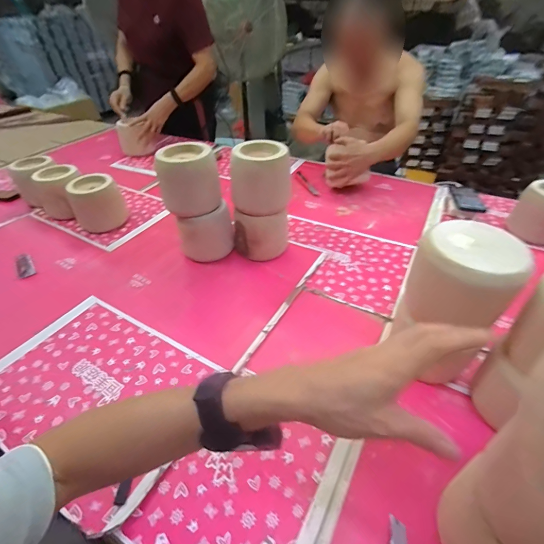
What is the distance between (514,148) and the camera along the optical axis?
81.19 inches

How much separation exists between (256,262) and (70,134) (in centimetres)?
150.9

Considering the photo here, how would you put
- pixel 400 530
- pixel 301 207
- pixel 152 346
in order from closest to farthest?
pixel 400 530
pixel 152 346
pixel 301 207

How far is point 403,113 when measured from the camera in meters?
1.15

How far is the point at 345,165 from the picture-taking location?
966 mm

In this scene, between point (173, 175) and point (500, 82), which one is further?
point (500, 82)

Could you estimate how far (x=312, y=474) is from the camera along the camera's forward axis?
45.5 cm

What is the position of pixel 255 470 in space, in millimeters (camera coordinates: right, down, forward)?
(-24, 288, 461)

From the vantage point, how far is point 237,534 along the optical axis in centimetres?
40.8

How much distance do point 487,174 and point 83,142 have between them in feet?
8.17

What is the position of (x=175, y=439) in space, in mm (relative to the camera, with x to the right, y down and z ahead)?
(-79, 139, 262)

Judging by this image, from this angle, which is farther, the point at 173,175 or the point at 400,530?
the point at 173,175

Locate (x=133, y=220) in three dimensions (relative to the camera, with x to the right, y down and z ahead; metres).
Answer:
(-0.431, -0.160, 0.988)

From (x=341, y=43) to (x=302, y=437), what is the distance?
139.4cm

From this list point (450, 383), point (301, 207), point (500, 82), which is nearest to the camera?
point (450, 383)

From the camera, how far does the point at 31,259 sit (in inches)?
31.94

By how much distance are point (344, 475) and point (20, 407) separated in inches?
21.64

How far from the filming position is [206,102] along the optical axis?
1430 mm

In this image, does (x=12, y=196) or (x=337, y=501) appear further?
(x=12, y=196)

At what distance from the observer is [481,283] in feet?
1.34

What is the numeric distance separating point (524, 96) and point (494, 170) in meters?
0.44

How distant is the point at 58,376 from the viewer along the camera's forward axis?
0.59 m

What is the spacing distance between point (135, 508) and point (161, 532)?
0.05m
